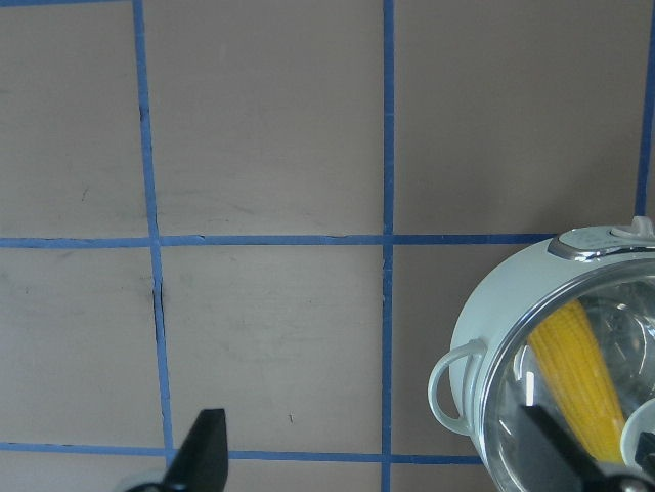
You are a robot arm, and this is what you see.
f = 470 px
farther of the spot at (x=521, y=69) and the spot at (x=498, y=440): the spot at (x=521, y=69)
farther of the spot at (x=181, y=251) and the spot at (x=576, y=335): the spot at (x=181, y=251)
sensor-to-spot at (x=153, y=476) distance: 52.0cm
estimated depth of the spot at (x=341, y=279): 47.9cm
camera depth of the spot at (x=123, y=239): 48.9cm
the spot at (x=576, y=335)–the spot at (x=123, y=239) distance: 43.2cm
